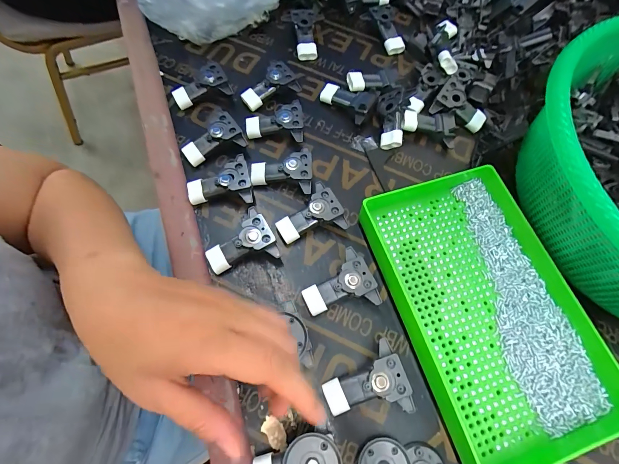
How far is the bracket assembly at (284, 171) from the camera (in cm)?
33.0
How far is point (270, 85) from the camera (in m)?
0.358
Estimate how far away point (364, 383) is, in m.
0.247
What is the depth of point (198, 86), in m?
0.351
